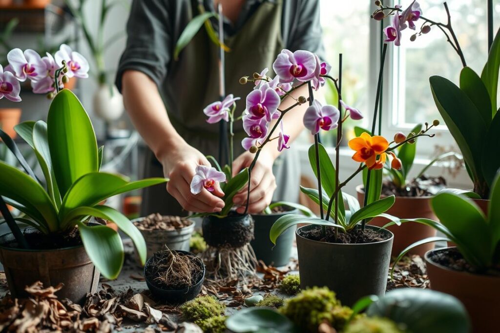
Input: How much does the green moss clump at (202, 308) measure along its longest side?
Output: 6.2 cm.
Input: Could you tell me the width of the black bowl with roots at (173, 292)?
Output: 8.3 cm.
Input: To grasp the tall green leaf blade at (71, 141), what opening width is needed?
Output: 6.6 cm.
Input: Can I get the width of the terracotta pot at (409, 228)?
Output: 16.8 cm.
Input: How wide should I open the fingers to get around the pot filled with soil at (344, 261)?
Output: 12.5 cm.
